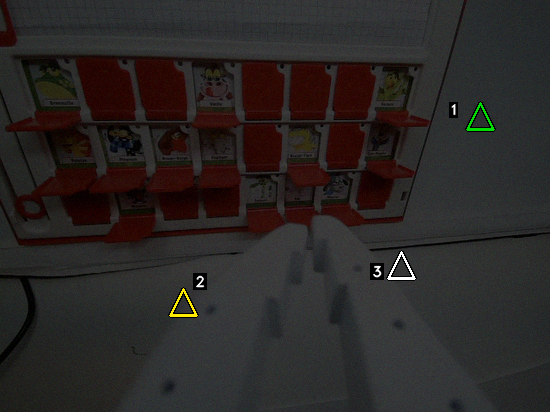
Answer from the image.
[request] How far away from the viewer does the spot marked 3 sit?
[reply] 28.2 centimeters
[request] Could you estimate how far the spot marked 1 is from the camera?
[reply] 24.6 centimeters
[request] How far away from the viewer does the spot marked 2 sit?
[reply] 24.2 centimeters
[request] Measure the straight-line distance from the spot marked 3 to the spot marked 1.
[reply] 14.6 centimeters
